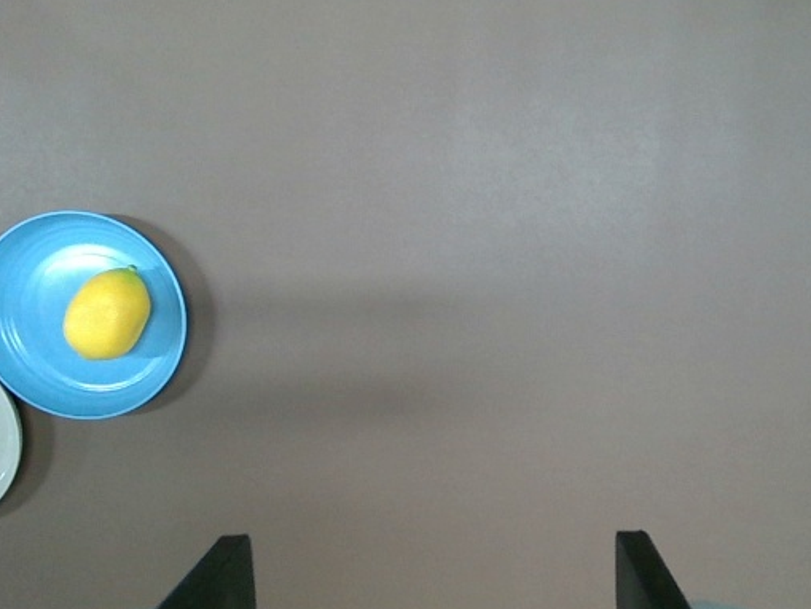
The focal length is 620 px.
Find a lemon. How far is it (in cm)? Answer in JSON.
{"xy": [109, 316], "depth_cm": 54.4}
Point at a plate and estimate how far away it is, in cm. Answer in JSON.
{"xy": [27, 364], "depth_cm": 58.8}
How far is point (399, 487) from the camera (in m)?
0.636
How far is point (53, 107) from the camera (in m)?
0.577
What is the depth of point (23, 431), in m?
0.618
